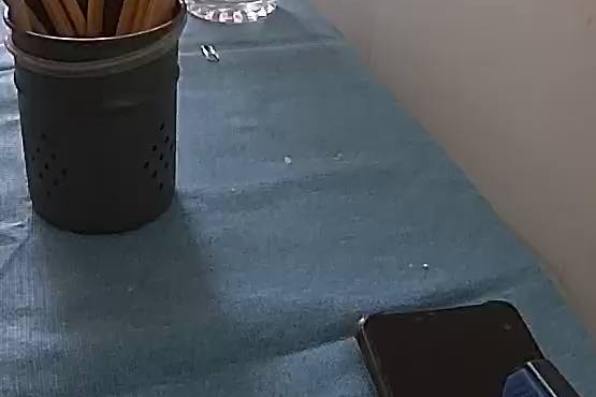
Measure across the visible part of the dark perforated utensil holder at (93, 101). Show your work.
Actual size ~ 7.0 cm
Opposite edges: (21, 132), (175, 114)
Size in pixels = sqrt((175 - 21)**2 + (132 - 114)**2) = 155 px
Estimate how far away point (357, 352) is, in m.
0.253
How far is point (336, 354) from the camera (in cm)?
25.3
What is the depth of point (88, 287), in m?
0.278
